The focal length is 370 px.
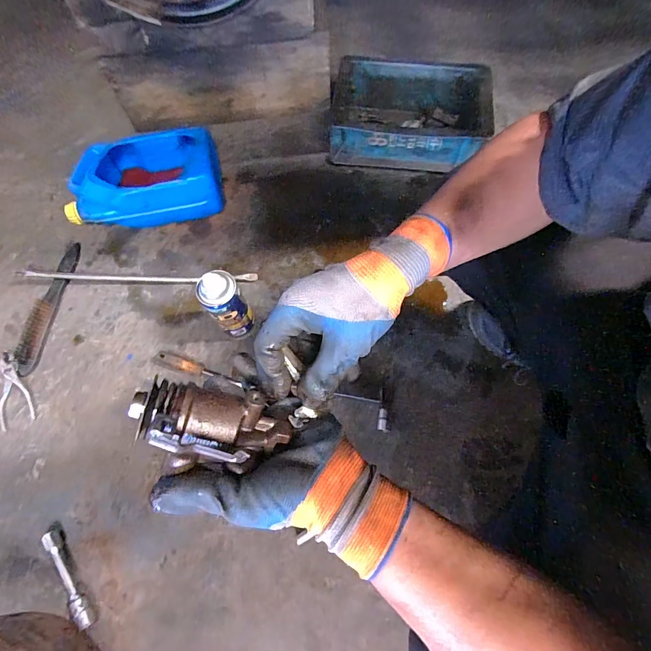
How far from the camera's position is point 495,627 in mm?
224

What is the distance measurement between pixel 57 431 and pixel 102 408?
0.282 ft

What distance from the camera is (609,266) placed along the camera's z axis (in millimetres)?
402

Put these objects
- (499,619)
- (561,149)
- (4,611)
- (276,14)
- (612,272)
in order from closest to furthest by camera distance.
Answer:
(499,619) → (561,149) → (612,272) → (4,611) → (276,14)

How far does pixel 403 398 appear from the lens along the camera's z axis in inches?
26.72

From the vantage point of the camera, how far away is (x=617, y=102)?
0.860ft

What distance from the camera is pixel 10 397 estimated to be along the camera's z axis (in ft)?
2.222

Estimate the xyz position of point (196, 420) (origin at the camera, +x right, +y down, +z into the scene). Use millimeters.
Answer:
(-90, 66, 262)

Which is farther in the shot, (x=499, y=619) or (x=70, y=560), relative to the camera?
(x=70, y=560)

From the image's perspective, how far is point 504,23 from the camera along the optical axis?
3.913 feet

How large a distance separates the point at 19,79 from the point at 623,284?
1.428 meters

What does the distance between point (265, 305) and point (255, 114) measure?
1.698ft

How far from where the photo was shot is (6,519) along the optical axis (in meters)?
0.610

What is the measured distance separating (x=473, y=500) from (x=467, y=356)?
0.802 feet

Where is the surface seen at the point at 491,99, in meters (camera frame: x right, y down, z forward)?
(0.401, -0.547, 0.906)

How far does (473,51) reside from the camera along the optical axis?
1.140 metres

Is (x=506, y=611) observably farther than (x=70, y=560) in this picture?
No

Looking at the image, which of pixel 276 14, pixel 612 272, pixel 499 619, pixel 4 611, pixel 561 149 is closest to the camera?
pixel 499 619

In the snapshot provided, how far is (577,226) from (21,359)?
875 millimetres

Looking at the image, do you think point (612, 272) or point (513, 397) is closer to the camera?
point (612, 272)

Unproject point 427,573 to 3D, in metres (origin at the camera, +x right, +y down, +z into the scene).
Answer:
(0.065, 0.159, 0.241)

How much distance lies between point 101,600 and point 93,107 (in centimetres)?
120.4

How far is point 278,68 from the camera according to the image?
83.0 centimetres
